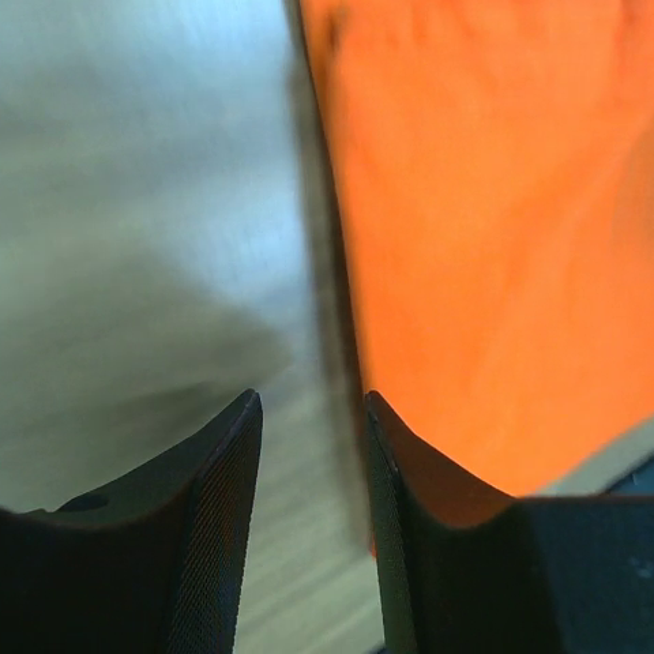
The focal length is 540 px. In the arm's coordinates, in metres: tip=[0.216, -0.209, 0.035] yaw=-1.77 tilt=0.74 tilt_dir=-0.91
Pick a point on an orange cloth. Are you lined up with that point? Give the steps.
Orange cloth: pixel (541, 156)
Going straight down, the gripper lands at: (275, 373)
Gap right in the picture ≈ 0.098 m
Gap up in the picture ≈ 0.064 m
Picture right, in the arm's axes = (cos(yaw), sin(yaw)) = (cos(-1.77), sin(-1.77)) = (-0.198, -0.980)
Picture up, in the arm's axes = (-sin(yaw), cos(yaw)) = (0.980, -0.198)
Move = gap right · picture right + gap up · picture up = 0.098 · (-0.198, -0.980) + 0.064 · (0.980, -0.198) = (0.043, -0.109) m
Goal = tip + move = (0.216, -0.209) + (0.043, -0.109) = (0.259, -0.318) m
Length of the move = √(0.043² + (-0.109)²) = 0.117 m
Lined up (within 0.02 m)? 0.117 ≥ 0.02, so no
